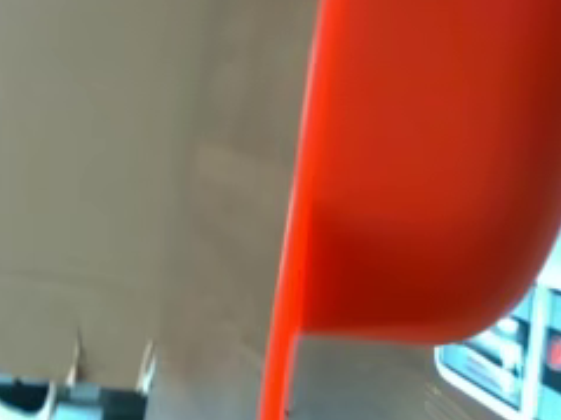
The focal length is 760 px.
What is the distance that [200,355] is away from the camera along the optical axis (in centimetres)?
84.6

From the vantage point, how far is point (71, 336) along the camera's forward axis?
1049 mm

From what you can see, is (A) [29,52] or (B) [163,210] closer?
(A) [29,52]

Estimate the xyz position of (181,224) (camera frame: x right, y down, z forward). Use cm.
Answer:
(-13.4, 2.0, 102.9)

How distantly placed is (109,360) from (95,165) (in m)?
0.281

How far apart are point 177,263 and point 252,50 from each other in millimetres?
332

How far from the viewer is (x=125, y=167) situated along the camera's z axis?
3.352 ft

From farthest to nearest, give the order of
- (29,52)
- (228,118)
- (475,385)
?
(29,52) → (228,118) → (475,385)

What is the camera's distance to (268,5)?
798mm

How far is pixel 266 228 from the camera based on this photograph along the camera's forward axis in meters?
0.699

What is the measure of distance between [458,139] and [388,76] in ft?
0.040

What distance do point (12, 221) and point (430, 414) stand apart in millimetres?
733

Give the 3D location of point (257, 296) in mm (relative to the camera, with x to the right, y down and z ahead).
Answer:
(-22, 81, 699)

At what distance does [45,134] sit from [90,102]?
7.1cm

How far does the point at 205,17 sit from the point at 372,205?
958 mm

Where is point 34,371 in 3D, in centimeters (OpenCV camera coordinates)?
(-34.6, 22.7, 104.9)

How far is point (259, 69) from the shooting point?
2.618 feet

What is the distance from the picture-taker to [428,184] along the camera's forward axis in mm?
98

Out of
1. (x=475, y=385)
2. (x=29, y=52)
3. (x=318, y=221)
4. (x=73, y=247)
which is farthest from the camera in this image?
(x=73, y=247)

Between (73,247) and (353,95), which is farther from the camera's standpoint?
(73,247)

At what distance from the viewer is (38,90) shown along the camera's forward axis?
96.3cm

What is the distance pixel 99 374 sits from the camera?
1078 millimetres
